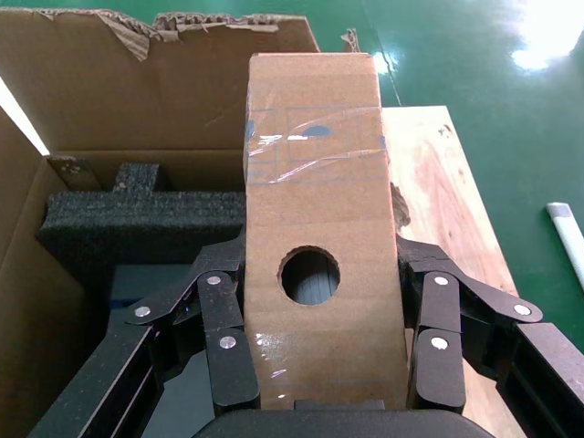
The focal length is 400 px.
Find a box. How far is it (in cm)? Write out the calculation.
Location: (315, 229)
Endpoints: (246, 231), (395, 231)
Span in pixels = 395 - 246 = 149 px
Physical span ≈ 4.8 cm
Depth = focal length · physical span / span in pixels = 400 · 4.8 / 149 = 12.9 cm
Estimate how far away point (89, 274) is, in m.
0.437
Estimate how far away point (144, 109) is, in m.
0.372
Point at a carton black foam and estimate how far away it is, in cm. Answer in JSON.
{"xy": [140, 224], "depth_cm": 37.7}
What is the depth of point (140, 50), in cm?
31.9
